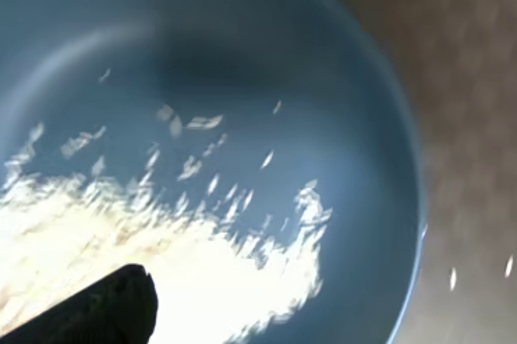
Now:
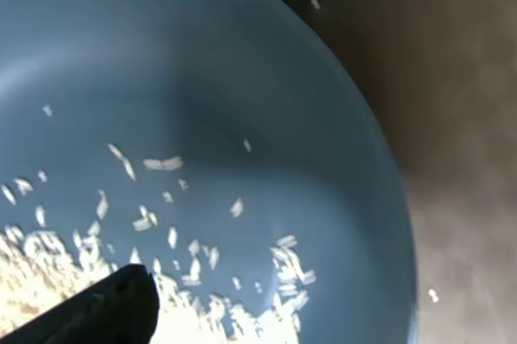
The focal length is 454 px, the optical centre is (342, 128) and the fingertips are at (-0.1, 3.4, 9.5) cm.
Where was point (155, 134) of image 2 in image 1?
[192, 95]
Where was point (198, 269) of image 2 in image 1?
[237, 208]
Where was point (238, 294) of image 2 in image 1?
[270, 229]
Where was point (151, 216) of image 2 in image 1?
[198, 164]
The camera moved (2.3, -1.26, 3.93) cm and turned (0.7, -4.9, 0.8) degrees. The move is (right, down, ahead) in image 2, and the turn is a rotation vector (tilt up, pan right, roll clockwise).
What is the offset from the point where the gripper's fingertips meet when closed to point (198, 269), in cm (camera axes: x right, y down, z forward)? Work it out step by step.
In image 1: (237, 208)
Lens distortion: small
Without the rotation = (237, 208) rotated by (-0.7, 4.9, -0.8) degrees = (278, 214)
Shift in x = 278 − 198 = 80 px
Pixels from centre = 278 − 342 = -64 px
Depth = (focal length × move right − pixels from centre × move ahead) ÷ shift = (454 × 2.3 − (-64) × 3.93) ÷ 80 = (1044.2 − (-251.52)) ÷ 80 = 1295.72 ÷ 80 = 16.2 cm
Right of the camera = (x − centre x) × depth ÷ focal length = (198 − 342) × 16.2 ÷ 454 = -5.1 cm
Down from the camera = (y − centre y) × depth ÷ focal length = (269 − 128) × 16.2 ÷ 454 = 5.0 cm
Offset = (right, down, depth) − fingertips = (-5.1, 5.0, 16.2) − (-0.1, 3.4, 9.5) = (-5.0, 1.6, 6.7) cm
Between the fingers? no
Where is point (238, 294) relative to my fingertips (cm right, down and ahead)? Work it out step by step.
In image 1: (270, 229)
Lens distortion: small
Without the rotation = (270, 229) rotated by (-0.7, 4.9, -0.8) degrees = (311, 235)
Shift in x = 311 − 238 = 73 px
Pixels from centre = 311 − 342 = -31 px
Depth = (focal length × move right − pixels from centre × move ahead) ÷ shift = (454 × 2.3 − (-31) × 3.93) ÷ 73 = (1044.2 − (-121.83)) ÷ 73 = 1166.03 ÷ 73 = 16.0 cm
Right of the camera = (x − centre x) × depth ÷ focal length = (238 − 342) × 16.0 ÷ 454 = -3.7 cm
Down from the camera = (y − centre y) × depth ÷ focal length = (294 − 128) × 16.0 ÷ 454 = 5.9 cm
Offset = (right, down, depth) − fingertips = (-3.7, 5.9, 16.0) − (-0.1, 3.4, 9.5) = (-3.6, 2.5, 6.5) cm
Between the fingers? no
